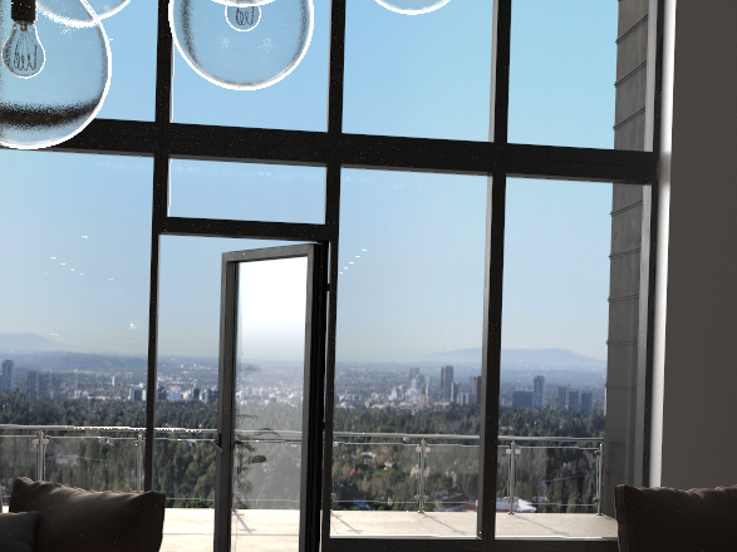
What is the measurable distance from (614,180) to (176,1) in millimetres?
4305

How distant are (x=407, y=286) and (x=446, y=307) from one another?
0.23 metres

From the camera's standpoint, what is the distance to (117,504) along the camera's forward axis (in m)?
3.68

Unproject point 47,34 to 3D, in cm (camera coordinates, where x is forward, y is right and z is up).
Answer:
(146, -41, 31)

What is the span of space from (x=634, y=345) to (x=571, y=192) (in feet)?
2.90

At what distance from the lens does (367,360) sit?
224 inches

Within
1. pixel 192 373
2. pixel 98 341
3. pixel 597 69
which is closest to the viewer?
pixel 98 341

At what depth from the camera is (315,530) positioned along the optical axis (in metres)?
5.56

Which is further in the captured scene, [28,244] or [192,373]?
[192,373]

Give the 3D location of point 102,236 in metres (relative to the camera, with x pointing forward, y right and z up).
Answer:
(5.58, -1.33, 0.19)

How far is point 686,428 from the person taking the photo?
556 centimetres

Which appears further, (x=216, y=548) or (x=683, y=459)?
(x=216, y=548)

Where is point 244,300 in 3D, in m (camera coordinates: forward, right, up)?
(6.17, -0.69, -0.14)

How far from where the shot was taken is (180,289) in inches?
901

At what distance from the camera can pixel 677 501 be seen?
438 cm

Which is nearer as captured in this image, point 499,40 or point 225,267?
point 499,40

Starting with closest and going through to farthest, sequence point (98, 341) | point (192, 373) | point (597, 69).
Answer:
point (98, 341)
point (597, 69)
point (192, 373)

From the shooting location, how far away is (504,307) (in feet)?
19.0

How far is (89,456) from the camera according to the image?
5.48 m

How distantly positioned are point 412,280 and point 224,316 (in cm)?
117

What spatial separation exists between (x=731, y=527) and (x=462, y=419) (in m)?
1.65

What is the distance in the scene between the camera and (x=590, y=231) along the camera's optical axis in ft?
19.3

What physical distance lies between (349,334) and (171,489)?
4.93m
